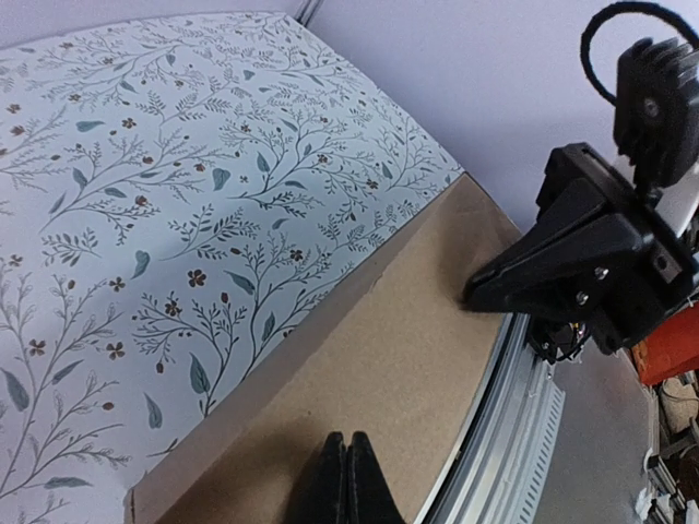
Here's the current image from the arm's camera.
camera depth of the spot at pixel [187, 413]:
0.237 meters
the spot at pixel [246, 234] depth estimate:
0.348 meters
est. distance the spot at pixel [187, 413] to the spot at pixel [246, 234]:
0.175 meters
